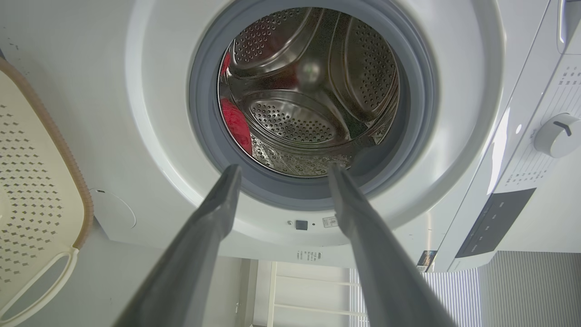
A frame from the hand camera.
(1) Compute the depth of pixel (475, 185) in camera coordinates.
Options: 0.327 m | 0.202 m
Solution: 0.327 m
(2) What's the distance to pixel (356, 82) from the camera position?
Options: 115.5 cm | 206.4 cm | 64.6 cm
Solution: 64.6 cm
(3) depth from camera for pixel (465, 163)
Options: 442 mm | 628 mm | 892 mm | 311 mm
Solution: 311 mm
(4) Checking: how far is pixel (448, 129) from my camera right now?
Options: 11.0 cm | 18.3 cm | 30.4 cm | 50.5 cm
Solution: 30.4 cm
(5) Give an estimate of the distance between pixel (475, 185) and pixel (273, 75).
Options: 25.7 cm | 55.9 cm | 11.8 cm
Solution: 55.9 cm
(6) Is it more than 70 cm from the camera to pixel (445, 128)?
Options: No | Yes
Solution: No
